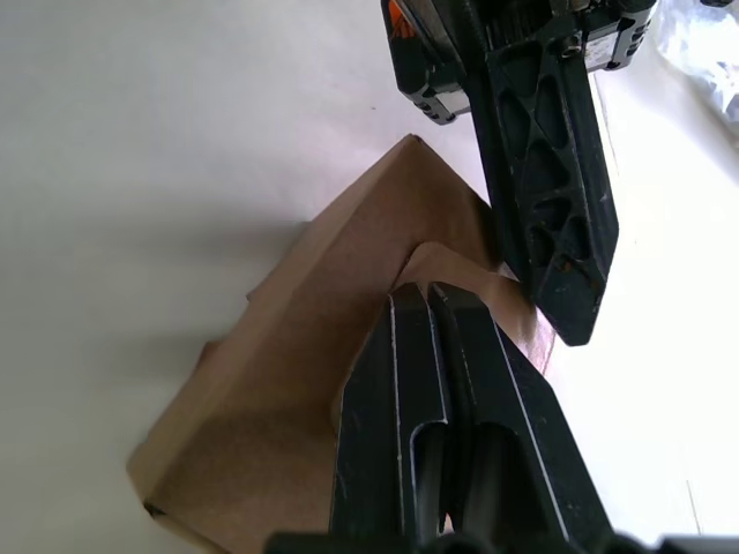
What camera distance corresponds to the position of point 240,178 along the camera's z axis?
14.7 cm

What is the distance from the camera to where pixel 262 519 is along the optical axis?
0.077 metres

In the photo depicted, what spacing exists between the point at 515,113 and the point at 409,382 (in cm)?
7.3

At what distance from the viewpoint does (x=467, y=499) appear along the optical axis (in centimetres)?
6.2

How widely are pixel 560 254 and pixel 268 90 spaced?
11.7cm

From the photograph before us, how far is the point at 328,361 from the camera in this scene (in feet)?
0.294

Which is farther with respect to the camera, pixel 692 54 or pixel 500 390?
pixel 692 54

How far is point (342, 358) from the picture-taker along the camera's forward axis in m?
0.091

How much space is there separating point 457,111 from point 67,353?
12.4 centimetres

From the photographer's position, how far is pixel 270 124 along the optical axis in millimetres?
158

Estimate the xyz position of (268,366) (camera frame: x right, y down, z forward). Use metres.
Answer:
(-0.018, 0.017, 0.083)

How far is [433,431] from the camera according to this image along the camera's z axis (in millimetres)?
60

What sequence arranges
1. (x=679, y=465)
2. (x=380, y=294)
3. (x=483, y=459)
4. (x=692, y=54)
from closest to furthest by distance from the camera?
(x=483, y=459) → (x=380, y=294) → (x=679, y=465) → (x=692, y=54)

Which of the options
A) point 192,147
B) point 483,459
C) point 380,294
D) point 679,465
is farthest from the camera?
point 679,465

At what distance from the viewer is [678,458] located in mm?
228

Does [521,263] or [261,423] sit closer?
[261,423]

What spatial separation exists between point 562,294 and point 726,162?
0.364m

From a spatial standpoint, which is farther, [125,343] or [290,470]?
[125,343]

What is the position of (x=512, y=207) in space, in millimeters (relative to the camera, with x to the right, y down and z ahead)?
(35, -17, 110)

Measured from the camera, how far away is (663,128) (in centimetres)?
31.8

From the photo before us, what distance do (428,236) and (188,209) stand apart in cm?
7.4

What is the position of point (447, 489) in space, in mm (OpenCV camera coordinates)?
(11, 30, 63)

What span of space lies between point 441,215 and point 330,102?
0.088 metres
